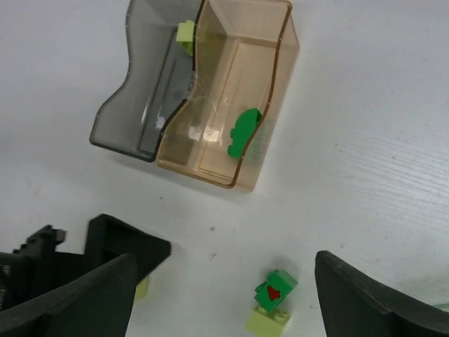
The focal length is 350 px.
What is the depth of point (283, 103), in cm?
34.3
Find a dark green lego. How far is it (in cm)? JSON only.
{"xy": [247, 123], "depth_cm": 31.7}
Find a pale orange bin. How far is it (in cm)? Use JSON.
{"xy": [247, 44], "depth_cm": 35.7}
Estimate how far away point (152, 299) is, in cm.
38.2
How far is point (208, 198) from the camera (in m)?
0.365
